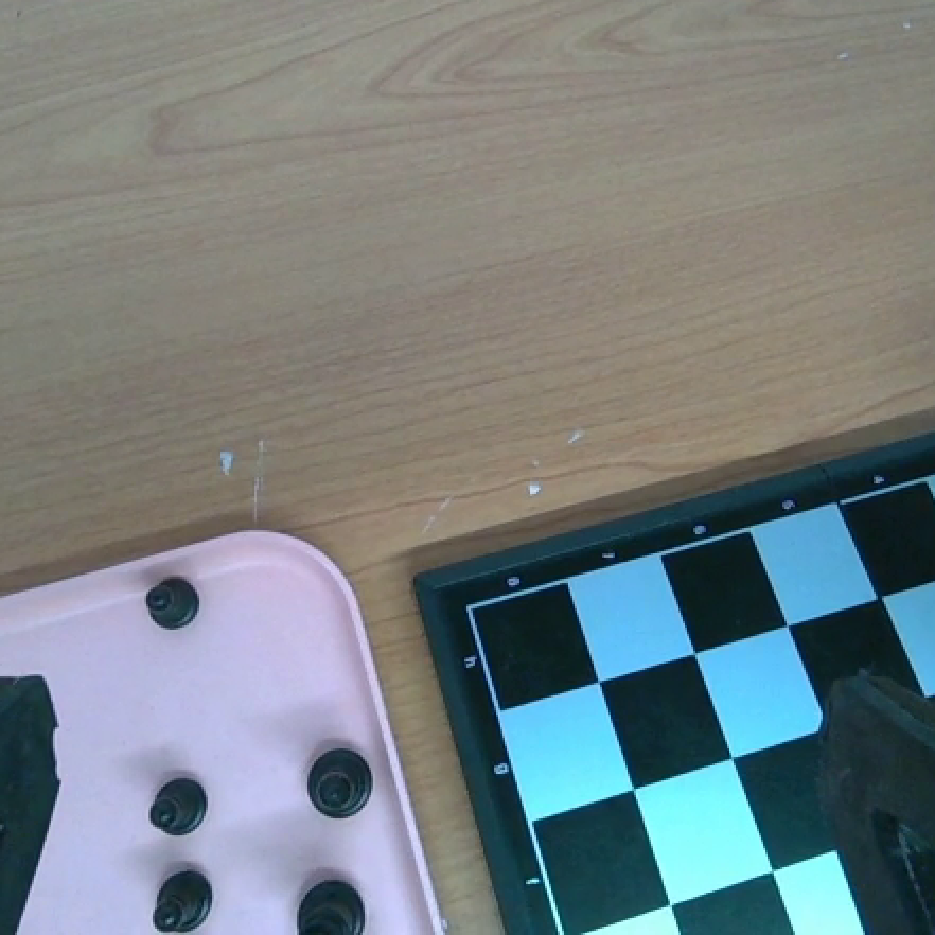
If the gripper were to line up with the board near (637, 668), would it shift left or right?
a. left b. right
b
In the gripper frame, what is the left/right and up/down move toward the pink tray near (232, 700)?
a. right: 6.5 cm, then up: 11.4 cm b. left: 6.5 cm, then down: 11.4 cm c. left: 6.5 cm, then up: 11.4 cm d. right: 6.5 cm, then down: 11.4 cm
b
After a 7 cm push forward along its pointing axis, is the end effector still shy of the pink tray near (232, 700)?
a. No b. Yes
b
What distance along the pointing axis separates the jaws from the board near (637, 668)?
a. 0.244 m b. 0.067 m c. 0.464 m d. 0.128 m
d
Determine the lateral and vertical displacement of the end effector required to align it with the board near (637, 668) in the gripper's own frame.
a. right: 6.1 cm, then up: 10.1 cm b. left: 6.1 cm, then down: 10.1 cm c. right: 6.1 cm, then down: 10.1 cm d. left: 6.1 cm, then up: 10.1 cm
c
